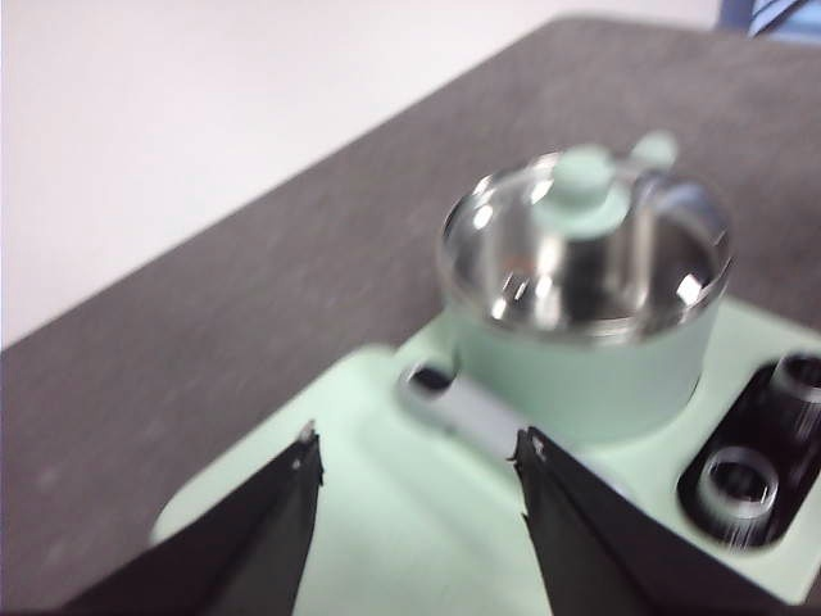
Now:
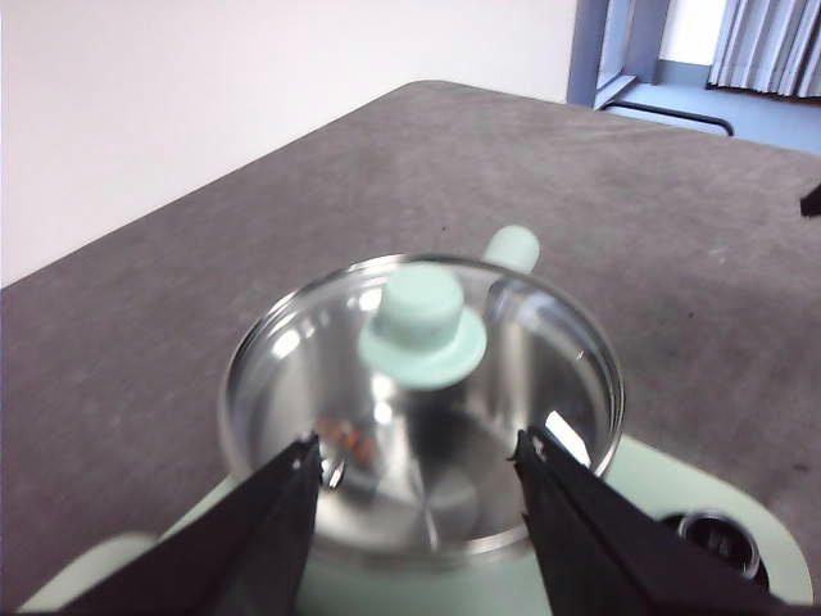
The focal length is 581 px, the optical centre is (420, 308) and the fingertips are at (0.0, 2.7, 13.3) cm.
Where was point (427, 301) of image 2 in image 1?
[586, 175]
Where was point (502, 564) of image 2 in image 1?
[625, 347]
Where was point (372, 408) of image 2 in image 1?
[537, 281]
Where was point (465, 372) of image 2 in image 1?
[610, 228]
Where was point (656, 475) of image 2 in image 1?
[762, 335]
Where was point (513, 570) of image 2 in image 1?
[633, 355]
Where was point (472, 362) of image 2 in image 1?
[616, 220]
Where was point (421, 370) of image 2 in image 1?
[579, 223]
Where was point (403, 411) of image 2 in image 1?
[559, 283]
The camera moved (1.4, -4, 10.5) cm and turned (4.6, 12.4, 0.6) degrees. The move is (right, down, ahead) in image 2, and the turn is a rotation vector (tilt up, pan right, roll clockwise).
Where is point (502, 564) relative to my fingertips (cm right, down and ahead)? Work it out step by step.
In image 1: (625, 347)
Lens distortion: small
Corrected for the turn = (625, 347) rotated by (-4.6, -12.4, -0.6) degrees = (493, 390)
Disparity in y = 390 − 564 = -174 px
Pixels from centre = 390 − 308 = 82 px
Depth = (focal length × move down − pixels from centre × move ahead) / disparity = (581 × (-4) − 82 × 10.5) / (-174) = (-2324 − 861) / (-174) = -3185 / (-174) = 18.3 cm
Right of the camera = (x − centre x) × depth / focal length = (502 − 420) × 18.3 / 581 = 2.6 cm
Down from the camera = (y − centre y) × depth / focal length = (564 − 308) × 18.3 / 581 = 8.1 cm
From the fingertips = (right, down, depth) − fingertips = (2.6, 8.1, 18.3) − (0.0, 2.7, 13.3) = (2.6, 5.4, 5.0) cm
Would the fingertips close on that exact spot? no
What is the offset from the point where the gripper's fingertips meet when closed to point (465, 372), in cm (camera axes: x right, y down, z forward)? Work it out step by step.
In image 1: (610, 228)
Lens distortion: small
Corrected for the turn = (610, 228) rotated by (-4.6, -12.4, -0.6) degrees = (477, 277)
Disparity in y = 277 − 372 = -95 px
Pixels from centre = 277 − 308 = -31 px
Depth = (focal length × move down − pixels from centre × move ahead) / disparity = (581 × (-4) − (-31) × 10.5) / (-95) = (-2324 − (-325.5)) / (-95) = -1998.5 / (-95) = 21.0 cm
Right of the camera = (x − centre x) × depth / focal length = (465 − 420) × 21.0 / 581 = 1.6 cm
Down from the camera = (y − centre y) × depth / focal length = (372 − 308) × 21.0 / 581 = 2.3 cm
From the fingertips = (right, down, depth) − fingertips = (1.6, 2.3, 21.0) − (0.0, 2.7, 13.3) = (1.6, -0.4, 7.7) cm
Would the fingertips close on that exact spot? no
